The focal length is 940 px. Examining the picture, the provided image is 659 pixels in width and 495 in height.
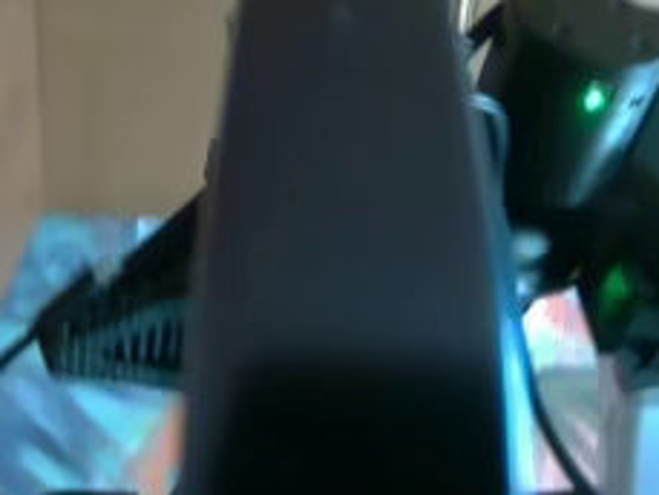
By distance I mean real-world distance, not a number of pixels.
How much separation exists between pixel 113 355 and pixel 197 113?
75.4 cm

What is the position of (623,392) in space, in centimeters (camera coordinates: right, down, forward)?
(11.6, 5.7, 39.0)

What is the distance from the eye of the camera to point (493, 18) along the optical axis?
1.089 feet

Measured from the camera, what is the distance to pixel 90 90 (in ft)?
3.211

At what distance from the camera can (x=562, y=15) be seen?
0.323m

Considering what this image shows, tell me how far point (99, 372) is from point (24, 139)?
0.699m

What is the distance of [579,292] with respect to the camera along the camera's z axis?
0.370 meters

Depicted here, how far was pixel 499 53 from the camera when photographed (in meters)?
0.325

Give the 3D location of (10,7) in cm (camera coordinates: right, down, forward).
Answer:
(-29.2, -21.9, 81.8)

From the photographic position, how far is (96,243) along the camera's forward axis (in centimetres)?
106.7

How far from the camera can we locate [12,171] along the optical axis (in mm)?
871

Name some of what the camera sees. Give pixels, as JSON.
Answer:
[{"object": "phone", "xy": [338, 174]}]

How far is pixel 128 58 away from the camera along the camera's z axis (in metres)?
0.965
